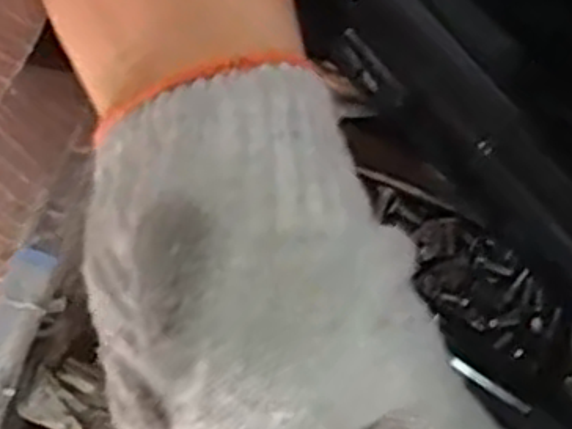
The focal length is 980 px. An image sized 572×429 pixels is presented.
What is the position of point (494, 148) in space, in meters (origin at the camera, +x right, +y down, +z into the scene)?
(0.053, -0.017, 0.246)

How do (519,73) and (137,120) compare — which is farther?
(519,73)

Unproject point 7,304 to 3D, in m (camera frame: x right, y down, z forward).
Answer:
(-0.075, 0.024, 0.282)

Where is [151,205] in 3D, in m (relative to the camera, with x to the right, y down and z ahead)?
(-0.027, -0.002, 0.209)

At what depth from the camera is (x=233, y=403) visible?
0.610ft

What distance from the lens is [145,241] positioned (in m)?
0.20

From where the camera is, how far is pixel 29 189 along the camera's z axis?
373 millimetres

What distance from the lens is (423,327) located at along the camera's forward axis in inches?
8.20

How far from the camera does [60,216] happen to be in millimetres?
284

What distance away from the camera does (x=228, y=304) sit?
189 millimetres

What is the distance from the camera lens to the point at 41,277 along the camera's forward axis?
28.3cm

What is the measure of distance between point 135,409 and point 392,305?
0.06m

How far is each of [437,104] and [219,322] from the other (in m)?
0.09

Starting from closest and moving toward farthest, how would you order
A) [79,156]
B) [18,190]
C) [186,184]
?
[186,184] → [79,156] → [18,190]

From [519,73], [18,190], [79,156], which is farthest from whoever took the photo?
[18,190]

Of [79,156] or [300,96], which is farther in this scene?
[79,156]

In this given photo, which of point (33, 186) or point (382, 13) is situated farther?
point (33, 186)

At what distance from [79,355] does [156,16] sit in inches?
4.38

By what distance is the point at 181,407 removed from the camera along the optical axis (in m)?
0.19

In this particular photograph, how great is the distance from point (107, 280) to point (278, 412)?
58 millimetres

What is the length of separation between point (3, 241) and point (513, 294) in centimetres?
18.8

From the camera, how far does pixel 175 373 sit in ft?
0.63

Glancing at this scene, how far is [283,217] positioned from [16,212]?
0.20 metres
